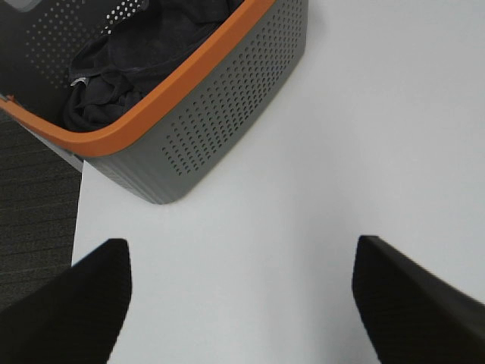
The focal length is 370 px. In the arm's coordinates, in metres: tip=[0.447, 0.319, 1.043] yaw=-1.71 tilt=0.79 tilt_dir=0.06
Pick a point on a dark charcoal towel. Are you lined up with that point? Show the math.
Dark charcoal towel: pixel (137, 57)
Where the gripper would land if lowered straight down: (289, 310)
Offset right in the picture ≈ -0.180 m
Offset up in the picture ≈ 0.304 m
Picture right, in the arm's axes = (cos(yaw), sin(yaw)) = (cos(-1.71), sin(-1.71)) = (-0.139, -0.990)
Picture up, in the arm's axes = (-sin(yaw), cos(yaw)) = (0.990, -0.139)
Move = offset right × picture right + offset up × picture up = -0.180 × (-0.139, -0.990) + 0.304 × (0.990, -0.139) = (0.326, 0.136) m
New position = tip + move = (0.447, 0.319) + (0.326, 0.136) = (0.773, 0.455) m
Length of the move = √(0.326² + 0.136²) = 0.353 m
Lined up (within 0.02 m)? 0.353 ≥ 0.02, so no
